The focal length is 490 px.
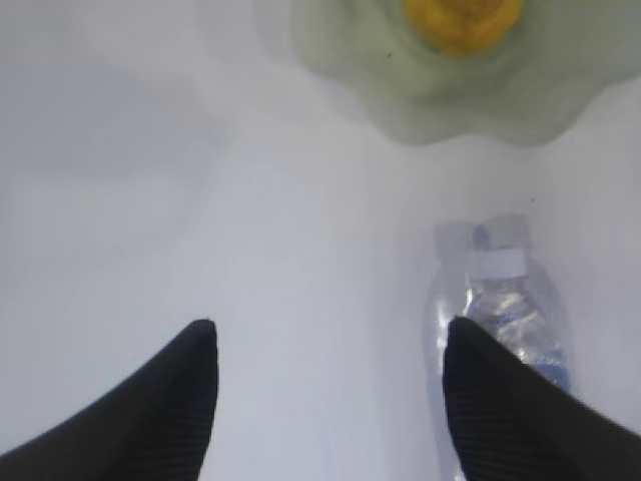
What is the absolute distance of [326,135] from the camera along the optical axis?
0.328 m

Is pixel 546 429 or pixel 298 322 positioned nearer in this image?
pixel 546 429

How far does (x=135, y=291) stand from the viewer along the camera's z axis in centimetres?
33.5

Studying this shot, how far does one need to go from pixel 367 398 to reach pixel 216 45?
25.5 centimetres

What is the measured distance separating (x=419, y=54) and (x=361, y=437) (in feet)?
0.828

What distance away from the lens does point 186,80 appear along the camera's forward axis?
1.097 ft

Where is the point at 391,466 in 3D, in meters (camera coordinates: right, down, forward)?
(0.046, 0.157, 0.322)

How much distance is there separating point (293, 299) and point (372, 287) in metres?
0.053

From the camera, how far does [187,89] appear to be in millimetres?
334

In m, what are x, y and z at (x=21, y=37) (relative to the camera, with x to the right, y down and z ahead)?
(-0.206, -0.129, 0.342)

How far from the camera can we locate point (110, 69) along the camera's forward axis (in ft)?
1.109

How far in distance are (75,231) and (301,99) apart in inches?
7.02

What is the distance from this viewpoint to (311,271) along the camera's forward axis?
1.074 feet

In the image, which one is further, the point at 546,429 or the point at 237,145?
the point at 237,145

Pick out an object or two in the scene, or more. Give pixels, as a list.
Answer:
- water bottle (506, 310)

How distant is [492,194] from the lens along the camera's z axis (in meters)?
0.320

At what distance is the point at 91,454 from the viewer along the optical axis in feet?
0.220
